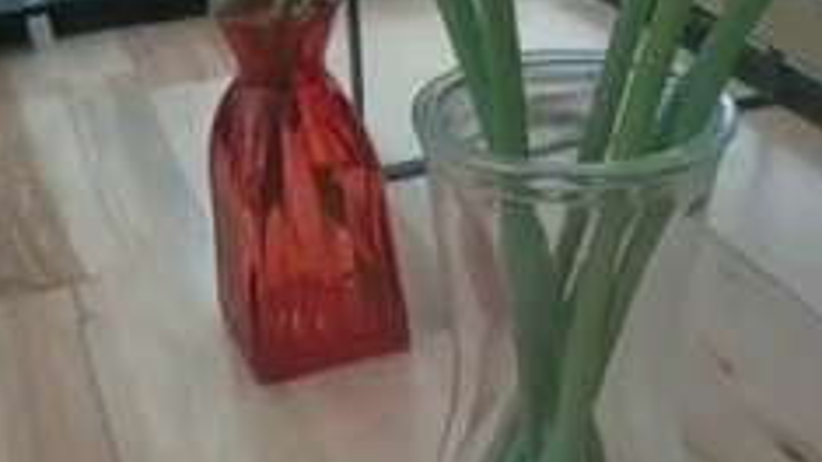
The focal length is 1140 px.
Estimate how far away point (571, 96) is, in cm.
15.8
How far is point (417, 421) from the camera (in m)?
0.341
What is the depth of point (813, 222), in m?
0.441
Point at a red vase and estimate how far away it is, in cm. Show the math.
Pixel: (302, 222)
Edge pixels: (213, 195), (378, 166)
Size in the image = √((378 - 213)² + (195 - 166)²) = 168 px
Physical size ≈ 5.2 cm
Depth = focal length · physical size / size in the image = 1140 · 5.2 / 168 = 35.3 cm
